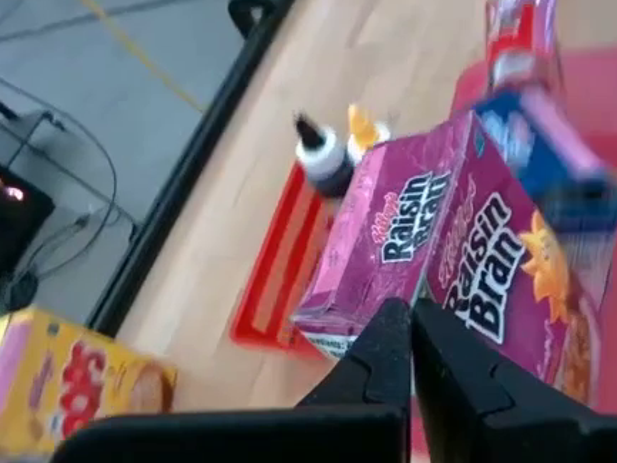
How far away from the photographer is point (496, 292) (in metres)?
0.127

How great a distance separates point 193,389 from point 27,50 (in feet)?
14.373

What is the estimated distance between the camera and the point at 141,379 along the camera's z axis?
33.5 cm

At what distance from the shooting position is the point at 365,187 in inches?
5.56

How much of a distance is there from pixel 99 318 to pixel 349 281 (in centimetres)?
35.3

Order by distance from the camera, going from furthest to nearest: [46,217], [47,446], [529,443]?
[46,217]
[47,446]
[529,443]

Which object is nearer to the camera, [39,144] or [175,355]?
[175,355]

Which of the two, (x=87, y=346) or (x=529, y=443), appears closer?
(x=529, y=443)

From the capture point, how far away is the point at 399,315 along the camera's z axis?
9.2 centimetres

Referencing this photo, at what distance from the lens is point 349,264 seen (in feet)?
0.413

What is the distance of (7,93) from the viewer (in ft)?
11.113

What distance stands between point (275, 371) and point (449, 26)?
0.357 m

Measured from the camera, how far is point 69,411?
0.928 feet

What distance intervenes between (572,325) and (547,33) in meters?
0.147

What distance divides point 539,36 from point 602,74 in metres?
0.104

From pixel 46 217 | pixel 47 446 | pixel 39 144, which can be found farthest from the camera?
pixel 39 144

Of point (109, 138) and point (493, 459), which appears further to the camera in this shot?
point (109, 138)

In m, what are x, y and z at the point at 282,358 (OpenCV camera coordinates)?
(-0.017, 0.089, 0.329)

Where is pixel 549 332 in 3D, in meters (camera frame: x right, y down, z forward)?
(0.078, 0.033, 0.141)

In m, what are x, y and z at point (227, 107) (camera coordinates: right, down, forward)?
(-0.087, -0.136, 0.522)

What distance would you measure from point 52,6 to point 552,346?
16.859 ft

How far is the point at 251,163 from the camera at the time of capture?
0.464 meters

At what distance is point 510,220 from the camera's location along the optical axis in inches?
5.35
